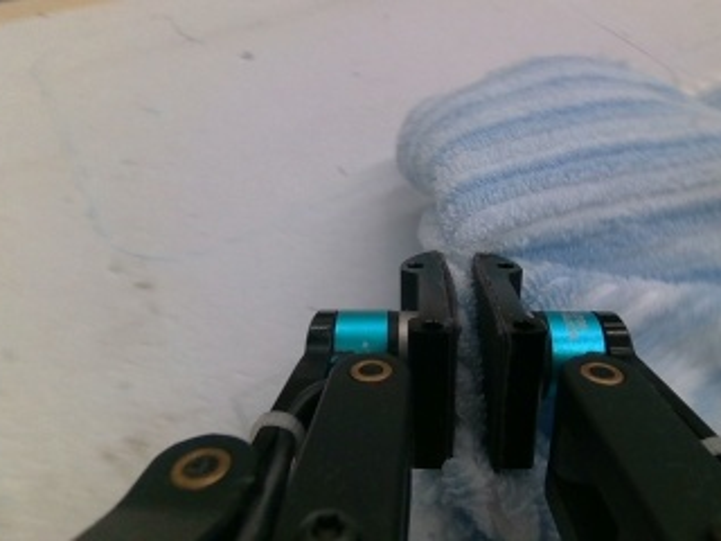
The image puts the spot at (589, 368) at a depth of 0.070 m.
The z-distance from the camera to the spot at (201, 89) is 0.240 m.
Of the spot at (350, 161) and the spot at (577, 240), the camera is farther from the spot at (350, 161).
